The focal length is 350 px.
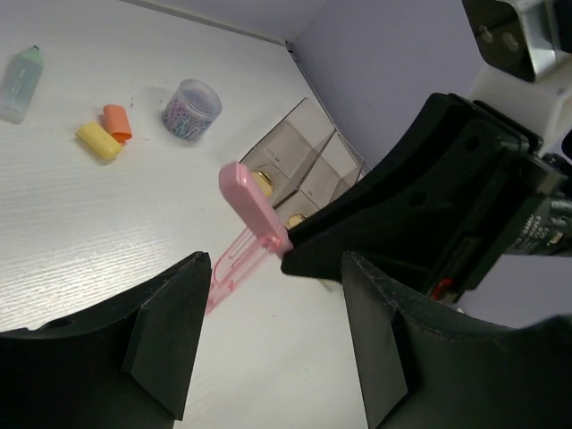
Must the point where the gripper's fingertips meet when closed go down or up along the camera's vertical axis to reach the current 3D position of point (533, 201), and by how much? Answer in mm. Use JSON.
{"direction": "up", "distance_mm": 24}

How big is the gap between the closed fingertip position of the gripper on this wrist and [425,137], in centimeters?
9.6

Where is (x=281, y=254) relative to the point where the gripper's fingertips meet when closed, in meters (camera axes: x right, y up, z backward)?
(0.002, -0.002, -0.037)

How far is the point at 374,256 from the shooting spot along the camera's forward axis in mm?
181

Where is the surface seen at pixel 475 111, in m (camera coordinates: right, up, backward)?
(0.089, 0.051, -0.164)

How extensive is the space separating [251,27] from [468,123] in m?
0.71

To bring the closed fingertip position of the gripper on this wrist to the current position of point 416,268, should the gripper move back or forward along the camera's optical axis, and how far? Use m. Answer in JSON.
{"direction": "forward", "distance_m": 0.031}

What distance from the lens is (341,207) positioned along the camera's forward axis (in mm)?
187

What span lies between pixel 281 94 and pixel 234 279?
0.56 metres

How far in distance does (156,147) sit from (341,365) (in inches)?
14.05

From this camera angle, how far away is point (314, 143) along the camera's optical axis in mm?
650

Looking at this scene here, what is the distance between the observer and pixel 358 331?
11.3 cm

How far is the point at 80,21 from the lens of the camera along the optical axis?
438mm

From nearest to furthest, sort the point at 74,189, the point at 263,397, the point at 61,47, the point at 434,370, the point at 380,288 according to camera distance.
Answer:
the point at 434,370, the point at 380,288, the point at 74,189, the point at 263,397, the point at 61,47

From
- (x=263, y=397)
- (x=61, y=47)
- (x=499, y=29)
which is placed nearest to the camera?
(x=499, y=29)

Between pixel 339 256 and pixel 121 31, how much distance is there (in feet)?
1.56

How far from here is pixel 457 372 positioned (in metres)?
0.05

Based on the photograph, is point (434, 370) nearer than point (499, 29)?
Yes

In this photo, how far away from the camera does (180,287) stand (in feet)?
0.35

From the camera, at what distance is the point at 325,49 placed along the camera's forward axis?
0.81 meters

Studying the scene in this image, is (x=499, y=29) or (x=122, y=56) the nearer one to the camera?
(x=499, y=29)

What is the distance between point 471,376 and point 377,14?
0.82 metres

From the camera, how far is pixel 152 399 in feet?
0.28

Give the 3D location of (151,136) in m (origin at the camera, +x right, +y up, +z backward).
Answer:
(-0.167, 0.101, -0.423)

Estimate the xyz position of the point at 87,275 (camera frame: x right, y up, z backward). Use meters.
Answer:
(-0.176, -0.049, -0.304)

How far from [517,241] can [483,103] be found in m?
0.07

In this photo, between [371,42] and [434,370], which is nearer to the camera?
[434,370]
